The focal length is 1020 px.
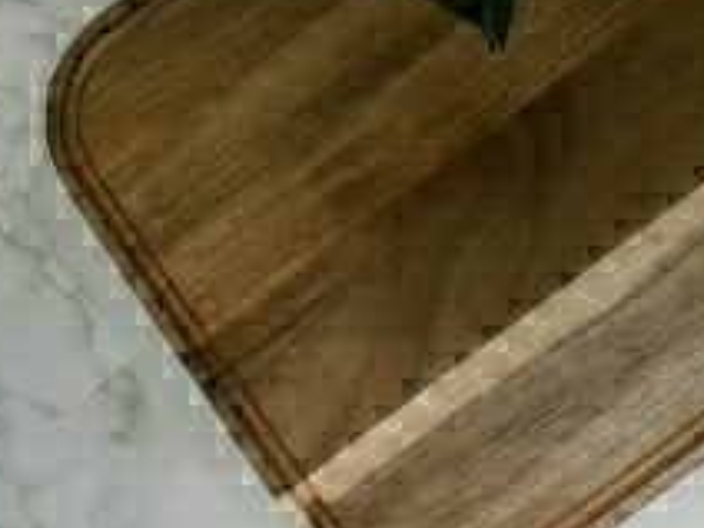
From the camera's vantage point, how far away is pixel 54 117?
1.594 feet

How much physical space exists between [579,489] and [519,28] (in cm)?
19.9

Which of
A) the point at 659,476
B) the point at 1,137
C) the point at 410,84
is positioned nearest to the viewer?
the point at 659,476

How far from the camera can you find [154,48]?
18.85 inches

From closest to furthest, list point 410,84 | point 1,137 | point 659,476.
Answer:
point 659,476, point 410,84, point 1,137

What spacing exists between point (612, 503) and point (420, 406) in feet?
0.291

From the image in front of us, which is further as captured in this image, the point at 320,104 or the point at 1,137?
the point at 1,137

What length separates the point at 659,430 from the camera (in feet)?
1.364

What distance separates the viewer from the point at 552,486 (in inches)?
16.59

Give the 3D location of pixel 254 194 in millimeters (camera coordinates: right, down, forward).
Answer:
(-43, -31, 459)

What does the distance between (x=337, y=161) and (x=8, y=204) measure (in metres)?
0.157

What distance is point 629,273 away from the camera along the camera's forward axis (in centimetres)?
42.2

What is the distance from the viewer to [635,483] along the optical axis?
416 mm

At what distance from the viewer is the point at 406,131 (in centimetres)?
44.6

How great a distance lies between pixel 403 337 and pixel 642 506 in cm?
12.1

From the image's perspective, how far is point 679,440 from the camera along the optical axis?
41.4 centimetres

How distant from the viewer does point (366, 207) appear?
1.465 ft

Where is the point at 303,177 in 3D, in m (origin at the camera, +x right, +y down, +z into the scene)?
(-0.021, -0.038, 0.454)

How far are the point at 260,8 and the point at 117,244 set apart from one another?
12.4 cm

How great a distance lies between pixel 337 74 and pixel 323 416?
150mm

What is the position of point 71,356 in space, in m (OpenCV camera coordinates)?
(-0.125, 0.042, 0.480)
